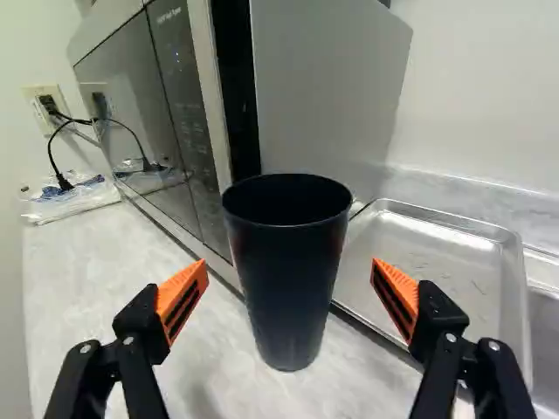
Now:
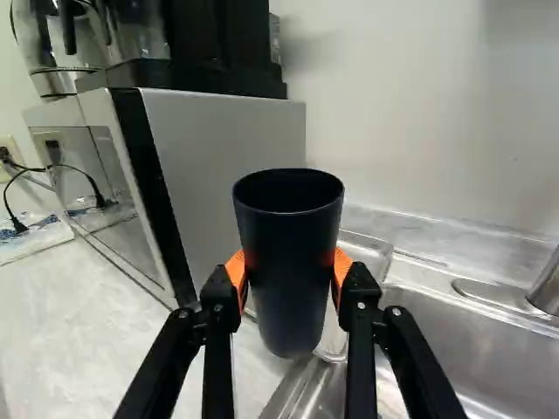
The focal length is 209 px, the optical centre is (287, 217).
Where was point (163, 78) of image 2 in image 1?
out of view
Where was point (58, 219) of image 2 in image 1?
[104, 179]
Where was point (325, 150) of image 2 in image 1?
[423, 103]
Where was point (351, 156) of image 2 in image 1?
[463, 110]
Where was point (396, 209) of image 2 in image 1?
[524, 186]
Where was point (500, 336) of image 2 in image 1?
out of view
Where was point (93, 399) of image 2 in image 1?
hidden
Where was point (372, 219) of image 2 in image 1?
[483, 198]
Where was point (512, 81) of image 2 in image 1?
out of view
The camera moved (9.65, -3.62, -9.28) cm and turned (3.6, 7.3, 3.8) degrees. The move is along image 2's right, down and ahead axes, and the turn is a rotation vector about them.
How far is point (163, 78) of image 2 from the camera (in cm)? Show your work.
In image 1: out of view, so can't triangulate
Depth ≈ 25.1 cm
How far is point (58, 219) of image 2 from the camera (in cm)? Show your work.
In image 1: (104, 179)
Lens distortion: too large to triangulate
Depth ≈ 57.0 cm
